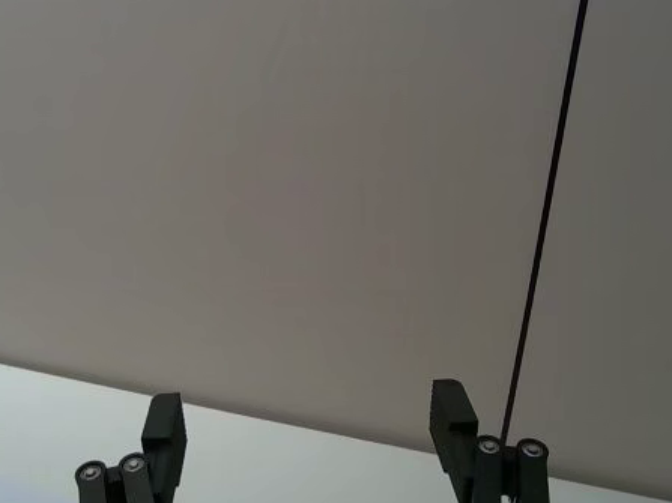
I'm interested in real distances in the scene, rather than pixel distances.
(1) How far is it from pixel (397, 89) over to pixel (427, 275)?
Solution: Roughly 137 mm in a straight line.
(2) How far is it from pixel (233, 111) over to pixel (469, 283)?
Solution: Roughly 217 mm in a straight line.
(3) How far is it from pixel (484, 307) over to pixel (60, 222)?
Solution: Roughly 361 mm in a straight line.
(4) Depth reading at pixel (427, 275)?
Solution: Roughly 447 mm from the viewpoint.
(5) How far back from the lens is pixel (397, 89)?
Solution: Looks like 413 mm.
